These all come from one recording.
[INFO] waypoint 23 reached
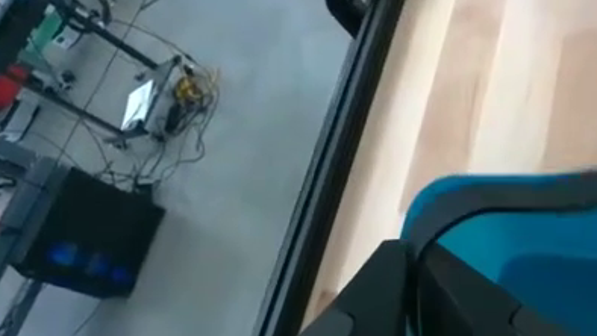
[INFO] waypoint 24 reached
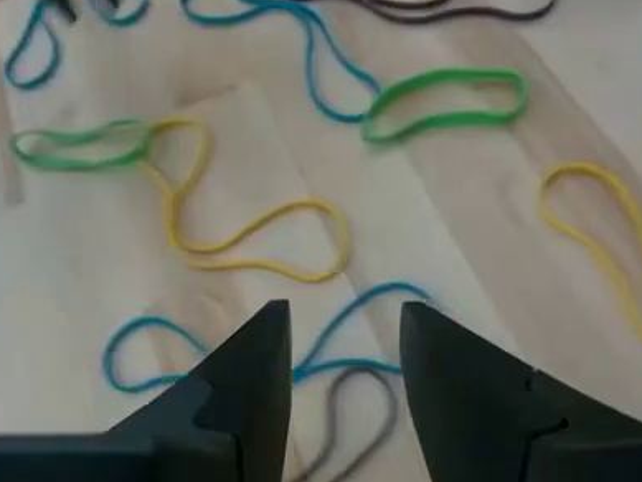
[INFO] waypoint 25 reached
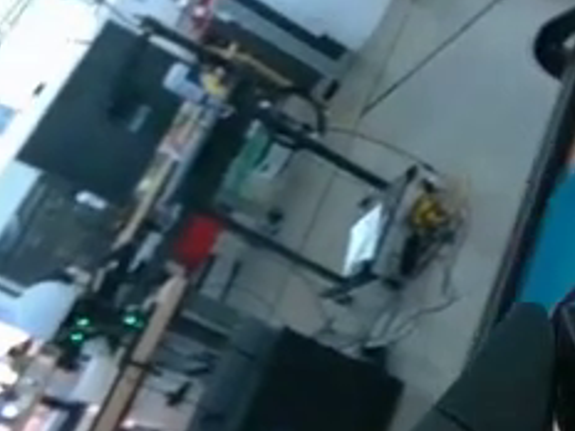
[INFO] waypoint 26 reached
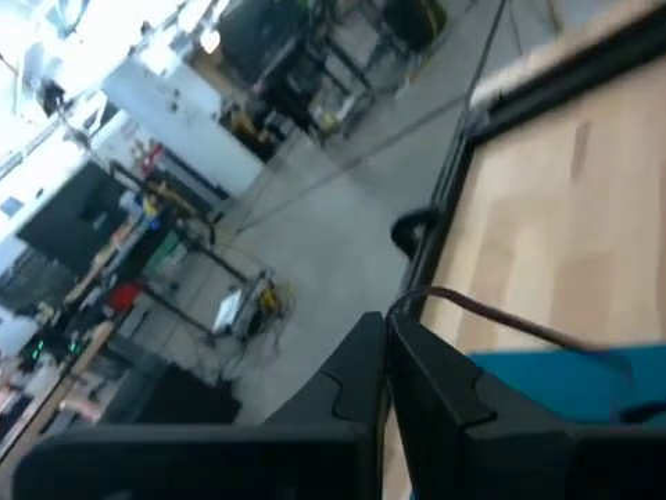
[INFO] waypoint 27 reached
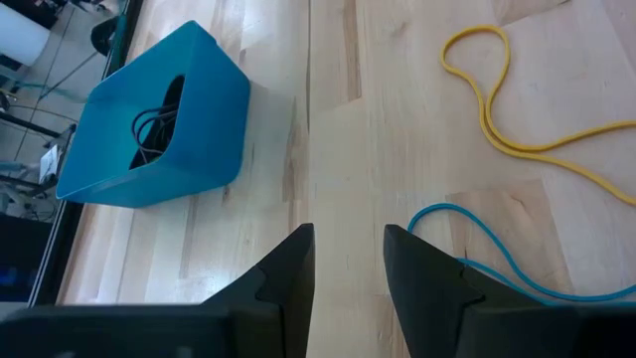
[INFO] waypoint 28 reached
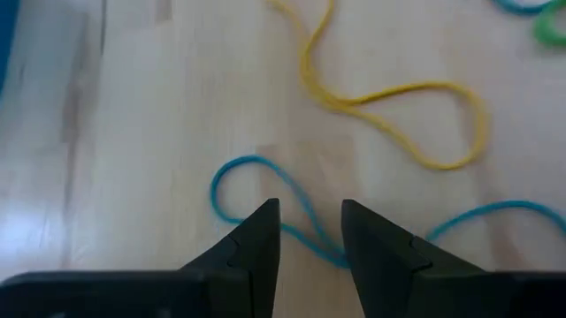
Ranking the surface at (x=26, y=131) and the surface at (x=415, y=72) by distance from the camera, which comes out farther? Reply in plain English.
the surface at (x=26, y=131)
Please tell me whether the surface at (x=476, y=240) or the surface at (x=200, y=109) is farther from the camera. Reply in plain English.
The surface at (x=200, y=109) is deeper.
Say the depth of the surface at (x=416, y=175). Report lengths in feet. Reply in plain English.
Estimated at 0.4 feet.
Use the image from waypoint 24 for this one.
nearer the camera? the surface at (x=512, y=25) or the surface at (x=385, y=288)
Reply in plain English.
I'd say the surface at (x=385, y=288).
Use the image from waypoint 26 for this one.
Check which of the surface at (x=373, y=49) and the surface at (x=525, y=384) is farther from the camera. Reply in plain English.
It's the surface at (x=373, y=49).
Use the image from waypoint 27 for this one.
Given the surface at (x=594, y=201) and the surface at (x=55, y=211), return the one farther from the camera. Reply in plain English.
The surface at (x=55, y=211) is farther.
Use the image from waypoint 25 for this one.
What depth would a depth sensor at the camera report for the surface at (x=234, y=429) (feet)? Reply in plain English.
The camera is 8.8 feet from the surface at (x=234, y=429).
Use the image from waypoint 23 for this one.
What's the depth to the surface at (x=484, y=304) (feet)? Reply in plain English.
Maybe 0.2 feet.
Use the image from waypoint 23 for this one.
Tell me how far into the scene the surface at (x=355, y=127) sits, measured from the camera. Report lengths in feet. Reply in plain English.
Depth: 1.2 feet.
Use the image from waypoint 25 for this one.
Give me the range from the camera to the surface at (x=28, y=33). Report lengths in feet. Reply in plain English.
Maybe 16.0 feet.
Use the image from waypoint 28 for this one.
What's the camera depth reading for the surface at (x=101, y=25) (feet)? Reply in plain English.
Its depth is about 0.6 feet.
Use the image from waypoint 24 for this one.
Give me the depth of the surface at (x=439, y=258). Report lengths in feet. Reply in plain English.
Depth: 0.7 feet.
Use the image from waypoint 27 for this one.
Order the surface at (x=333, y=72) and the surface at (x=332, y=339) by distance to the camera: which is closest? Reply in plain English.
The surface at (x=332, y=339) is closer to the camera.
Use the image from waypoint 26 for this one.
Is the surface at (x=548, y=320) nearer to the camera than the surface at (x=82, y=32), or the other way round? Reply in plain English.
the surface at (x=548, y=320)
